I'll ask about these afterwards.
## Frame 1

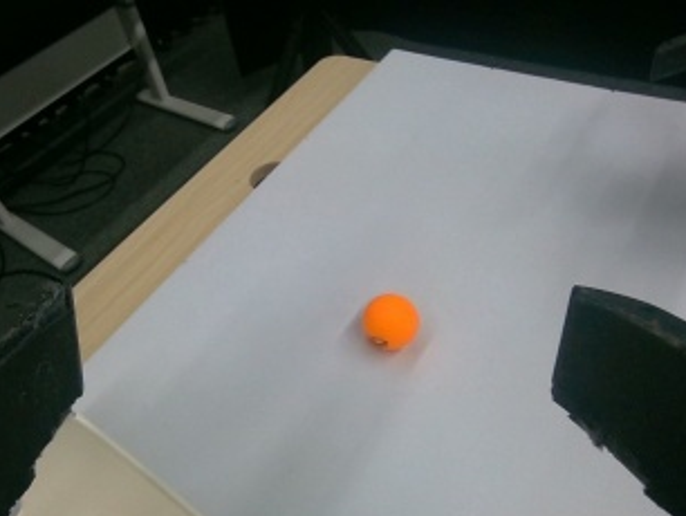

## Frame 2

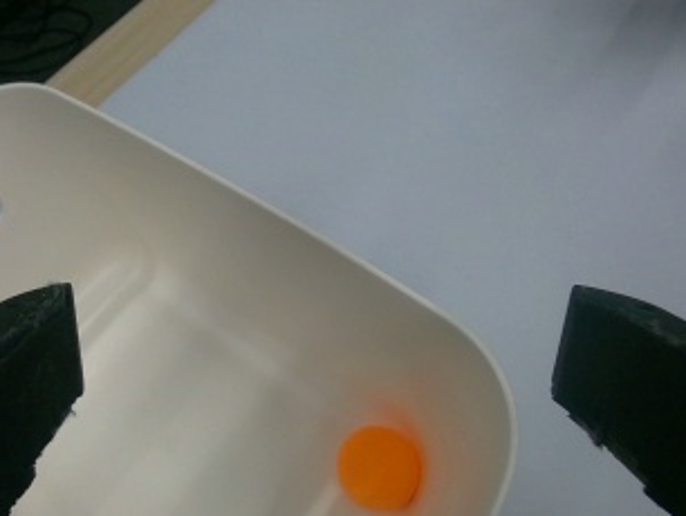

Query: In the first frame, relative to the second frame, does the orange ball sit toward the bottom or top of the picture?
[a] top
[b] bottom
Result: [a]
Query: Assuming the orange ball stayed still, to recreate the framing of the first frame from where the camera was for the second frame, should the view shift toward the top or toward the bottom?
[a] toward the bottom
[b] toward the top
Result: [a]
